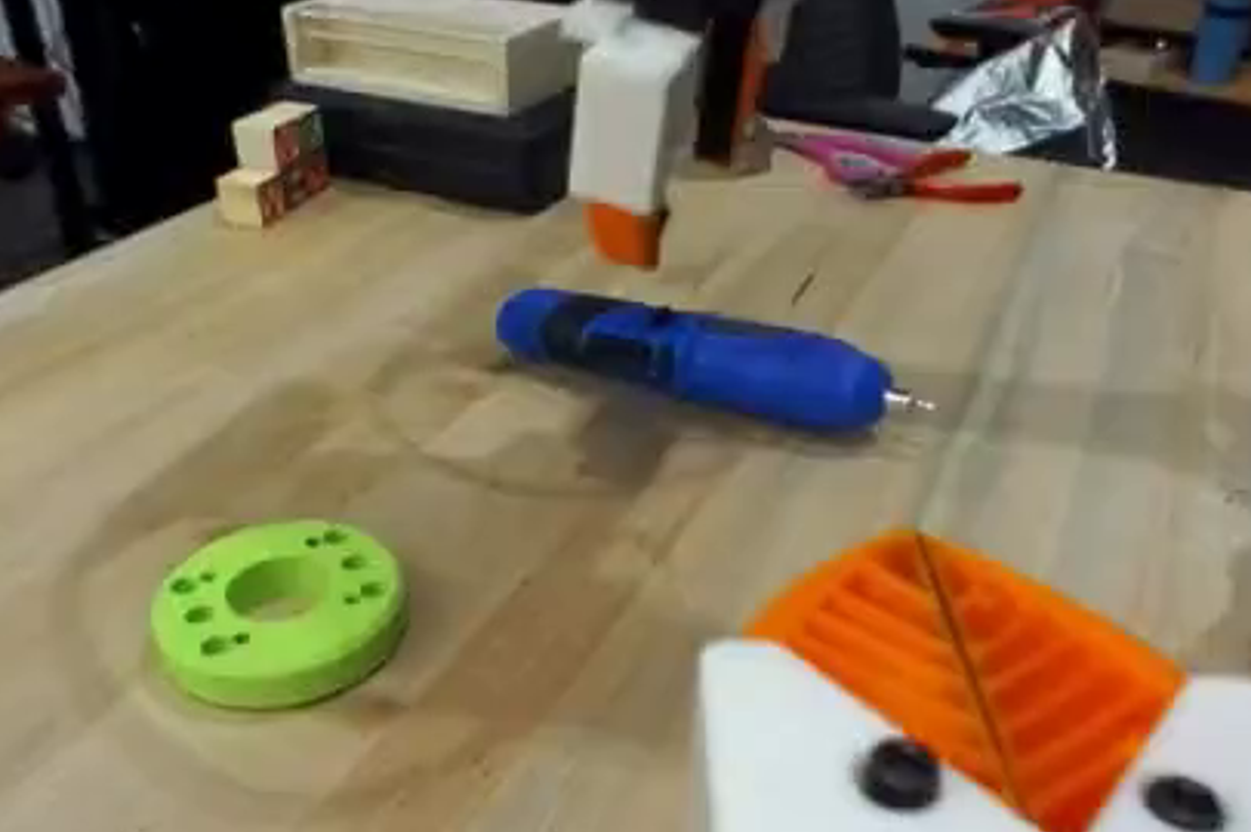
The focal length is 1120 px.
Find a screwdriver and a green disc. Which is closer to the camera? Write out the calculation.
Screwdriver: at (784, 377), depth ≈ 52.6 cm
Green disc: at (275, 611), depth ≈ 42.1 cm
Compare the depths: 42.1 < 52.6
Answer: green disc
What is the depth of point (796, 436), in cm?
54.8
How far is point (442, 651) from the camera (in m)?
0.412
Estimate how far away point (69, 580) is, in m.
0.439
